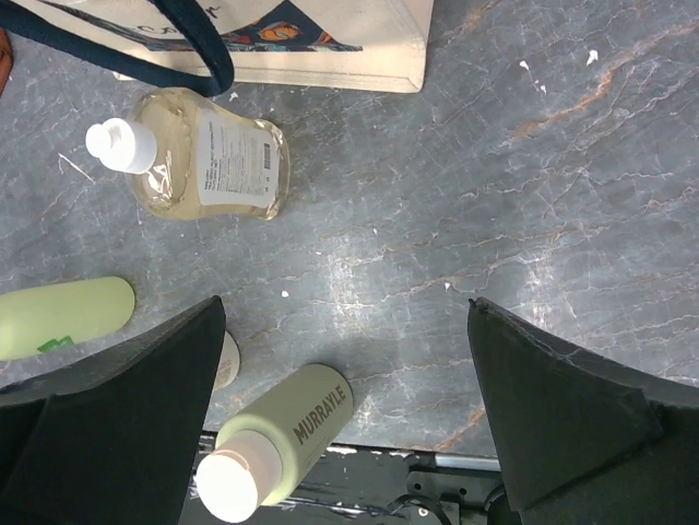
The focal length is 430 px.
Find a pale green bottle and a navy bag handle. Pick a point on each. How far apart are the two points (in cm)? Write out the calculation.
Pale green bottle: at (49, 317), depth ≈ 39.6 cm
Navy bag handle: at (188, 16), depth ≈ 19.7 cm
Difference across the image ≈ 26.5 cm
Depth difference = 39.6 − 19.7 = 19.9 cm
Total distance = √(difference across the image² + depth difference²) = √(26.5² + 19.9²) = 33.1 cm
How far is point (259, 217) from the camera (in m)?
0.382
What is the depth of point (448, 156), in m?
0.357
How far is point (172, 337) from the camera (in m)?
0.108
